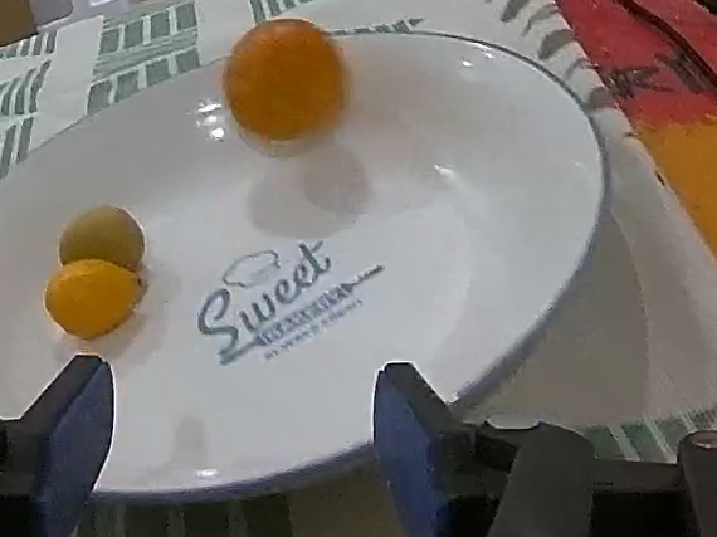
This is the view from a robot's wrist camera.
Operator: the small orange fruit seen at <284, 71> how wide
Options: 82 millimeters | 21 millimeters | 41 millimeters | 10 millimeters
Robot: 41 millimeters
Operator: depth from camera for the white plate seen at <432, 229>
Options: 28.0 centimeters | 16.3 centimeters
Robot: 28.0 centimeters
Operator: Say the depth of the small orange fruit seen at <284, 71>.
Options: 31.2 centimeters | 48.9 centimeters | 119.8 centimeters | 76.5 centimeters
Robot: 31.2 centimeters
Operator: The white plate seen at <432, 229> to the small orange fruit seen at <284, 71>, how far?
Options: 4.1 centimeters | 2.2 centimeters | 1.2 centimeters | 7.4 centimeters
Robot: 7.4 centimeters
